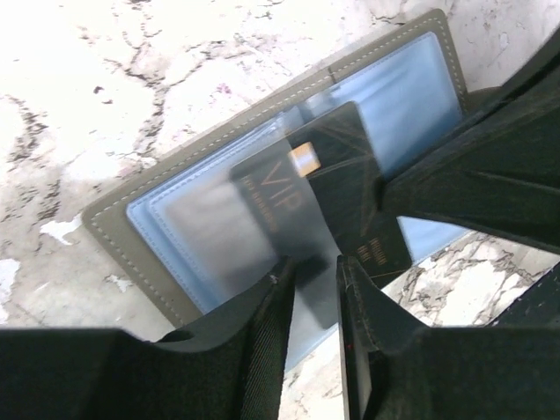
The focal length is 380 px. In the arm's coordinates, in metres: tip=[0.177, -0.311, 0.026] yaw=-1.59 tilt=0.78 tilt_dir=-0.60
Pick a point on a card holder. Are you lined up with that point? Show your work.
Card holder: pixel (175, 224)
Going straight down, the gripper lands at: (309, 259)
Offset right in the picture ≈ -0.048 m
Offset up in the picture ≈ 0.020 m
Picture right, in the arm's axes = (cos(yaw), sin(yaw)) = (cos(-1.59), sin(-1.59)) = (-0.019, -1.000)
Picture up, in the arm's axes = (-sin(yaw), cos(yaw)) = (1.000, -0.019)
Move = offset right * picture right + offset up * picture up = -0.048 * (-0.019, -1.000) + 0.020 * (1.000, -0.019) = (0.021, 0.048) m
Goal = tip + move = (0.177, -0.311) + (0.021, 0.048) = (0.198, -0.263) m
Distance to move = sqrt(0.021^2 + 0.048^2) = 0.052 m
Lined up (within 0.02 m)? 0.052 >= 0.02, so no
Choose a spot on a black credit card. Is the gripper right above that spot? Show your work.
Black credit card: pixel (326, 156)
Going straight down, the gripper lands at: (309, 259)
Offset right in the picture ≈ 0.007 m
Offset up in the picture ≈ 0.041 m
Picture right, in the arm's axes = (cos(yaw), sin(yaw)) = (cos(-1.59), sin(-1.59)) = (-0.019, -1.000)
Picture up, in the arm's axes = (-sin(yaw), cos(yaw)) = (1.000, -0.019)
Move = offset right * picture right + offset up * picture up = 0.007 * (-0.019, -1.000) + 0.041 * (1.000, -0.019) = (0.041, -0.008) m
Goal = tip + move = (0.177, -0.311) + (0.041, -0.008) = (0.218, -0.319) m
Distance to move = sqrt(0.041^2 + (-0.008)^2) = 0.042 m
Lined up (within 0.02 m)? 0.042 >= 0.02, so no
